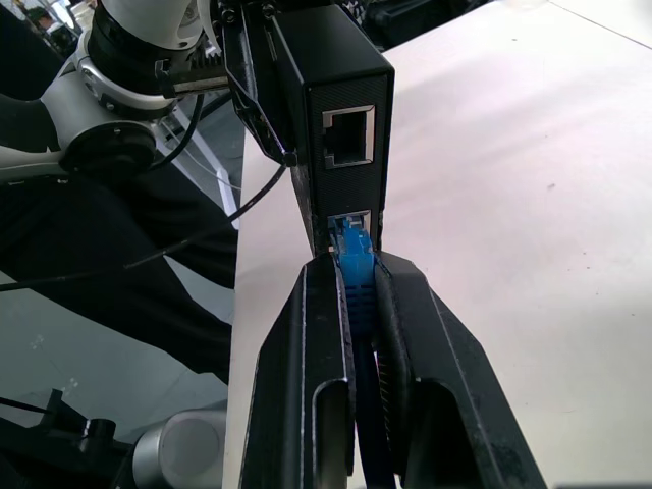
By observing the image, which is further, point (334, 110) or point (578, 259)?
point (578, 259)

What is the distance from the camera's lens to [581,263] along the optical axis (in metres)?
0.232

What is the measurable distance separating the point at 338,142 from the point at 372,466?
0.064 m

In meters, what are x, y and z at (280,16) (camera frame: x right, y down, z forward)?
(-0.010, -0.059, 0.103)

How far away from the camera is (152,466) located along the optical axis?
0.398 meters

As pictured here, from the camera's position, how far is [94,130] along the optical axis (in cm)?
24.8

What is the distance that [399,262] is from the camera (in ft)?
0.281

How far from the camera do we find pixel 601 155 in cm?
27.8

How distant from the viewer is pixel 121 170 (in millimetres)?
277

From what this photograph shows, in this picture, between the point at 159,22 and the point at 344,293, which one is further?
the point at 159,22

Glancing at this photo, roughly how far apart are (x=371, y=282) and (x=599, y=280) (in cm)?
19.9

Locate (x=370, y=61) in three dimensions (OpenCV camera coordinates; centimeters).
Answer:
(1.0, -3.8, 8.3)

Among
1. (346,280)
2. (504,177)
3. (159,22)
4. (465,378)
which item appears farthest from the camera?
(504,177)

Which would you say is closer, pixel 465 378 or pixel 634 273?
pixel 465 378

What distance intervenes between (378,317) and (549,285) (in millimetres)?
196

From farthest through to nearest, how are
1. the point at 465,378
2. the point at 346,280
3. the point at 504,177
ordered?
the point at 504,177
the point at 346,280
the point at 465,378

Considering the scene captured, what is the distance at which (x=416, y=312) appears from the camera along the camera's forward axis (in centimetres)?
6.9

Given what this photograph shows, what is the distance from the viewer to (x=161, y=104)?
255 millimetres

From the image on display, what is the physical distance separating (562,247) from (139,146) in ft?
0.921

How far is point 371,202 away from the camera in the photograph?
0.323ft

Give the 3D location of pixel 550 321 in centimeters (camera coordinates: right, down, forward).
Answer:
(12.6, 4.2, 21.8)

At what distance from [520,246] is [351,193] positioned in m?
0.203
